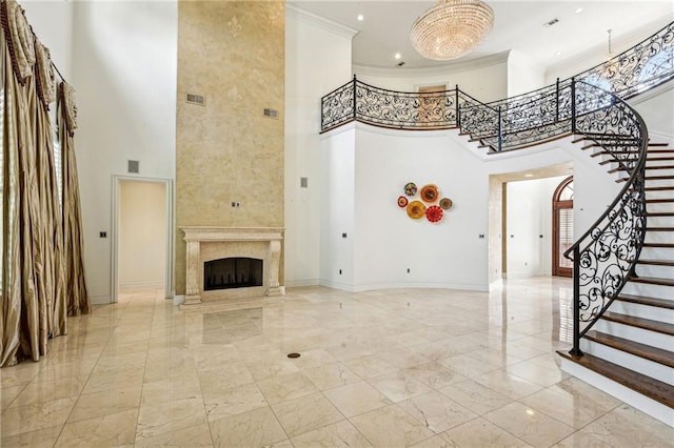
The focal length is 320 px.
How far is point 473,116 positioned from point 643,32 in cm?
489

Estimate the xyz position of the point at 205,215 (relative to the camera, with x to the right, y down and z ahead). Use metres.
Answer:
(-2.53, -0.17, 6.21)

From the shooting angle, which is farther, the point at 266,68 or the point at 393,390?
the point at 266,68

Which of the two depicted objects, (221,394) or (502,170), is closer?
(221,394)

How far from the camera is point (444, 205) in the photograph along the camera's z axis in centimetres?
777

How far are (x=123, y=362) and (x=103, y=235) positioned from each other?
12.2 ft

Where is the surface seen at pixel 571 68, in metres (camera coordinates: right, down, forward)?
(7.17, -4.75, 9.84)

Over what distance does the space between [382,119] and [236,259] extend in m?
4.83

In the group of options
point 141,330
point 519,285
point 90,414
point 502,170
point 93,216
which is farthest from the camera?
point 519,285

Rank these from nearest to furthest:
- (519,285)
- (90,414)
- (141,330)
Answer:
(90,414) → (141,330) → (519,285)

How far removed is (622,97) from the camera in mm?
6727

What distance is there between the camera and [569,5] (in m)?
7.66

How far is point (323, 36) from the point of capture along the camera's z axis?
8.30 m

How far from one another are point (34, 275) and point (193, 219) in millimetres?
2707

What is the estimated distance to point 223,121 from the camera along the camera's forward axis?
640 cm

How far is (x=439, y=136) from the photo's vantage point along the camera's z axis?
308 inches

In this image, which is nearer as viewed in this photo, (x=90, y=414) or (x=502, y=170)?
(x=90, y=414)

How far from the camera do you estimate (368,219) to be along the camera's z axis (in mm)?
7449

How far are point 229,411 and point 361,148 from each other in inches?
237

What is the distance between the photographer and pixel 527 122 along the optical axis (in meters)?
7.62

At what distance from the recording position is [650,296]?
10.9 feet

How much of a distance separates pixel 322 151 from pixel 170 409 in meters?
6.57

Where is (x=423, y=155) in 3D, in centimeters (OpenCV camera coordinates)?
(213, -169, 788)
